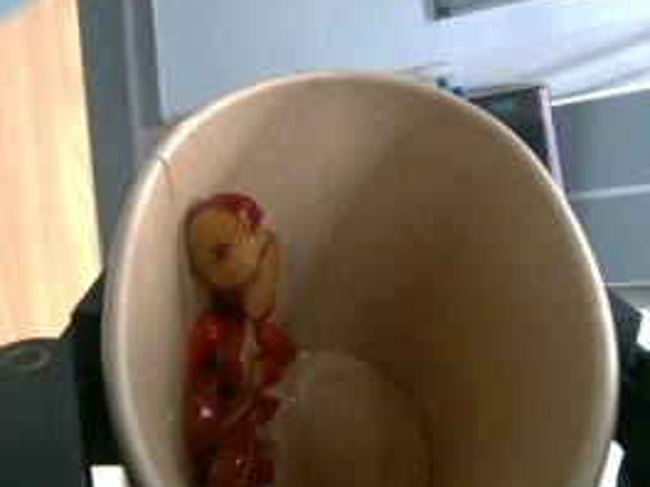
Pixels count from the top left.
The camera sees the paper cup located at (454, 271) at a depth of 110 millimetres.
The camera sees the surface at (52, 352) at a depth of 68 millimetres.
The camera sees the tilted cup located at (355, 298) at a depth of 141 millimetres.
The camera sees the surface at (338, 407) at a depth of 136 millimetres.
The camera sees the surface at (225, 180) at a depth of 96 millimetres.
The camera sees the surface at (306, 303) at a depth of 143 millimetres.
